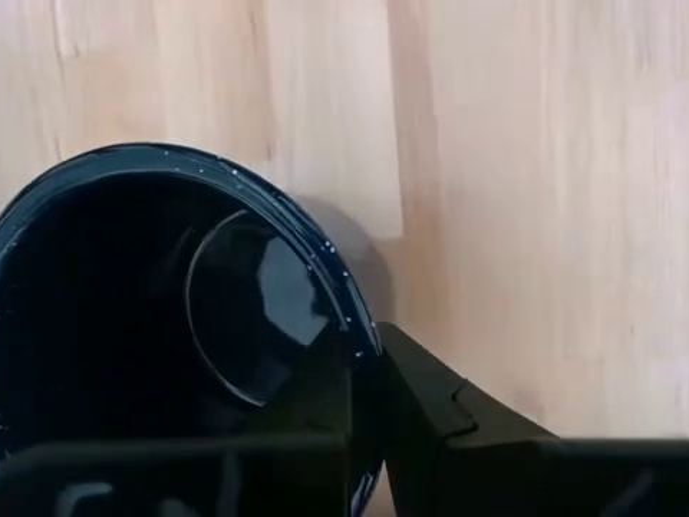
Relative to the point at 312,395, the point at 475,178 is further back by 3.7 inches.
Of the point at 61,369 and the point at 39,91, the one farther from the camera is the point at 39,91.
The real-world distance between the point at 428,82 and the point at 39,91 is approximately 6.4 inches.
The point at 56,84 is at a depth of 7.5 inches.
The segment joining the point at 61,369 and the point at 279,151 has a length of 4.1 inches.
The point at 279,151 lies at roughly 6.9 inches from the camera.
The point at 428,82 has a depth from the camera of 6.5 inches.
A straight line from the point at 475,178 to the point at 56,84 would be 6.9 inches long.
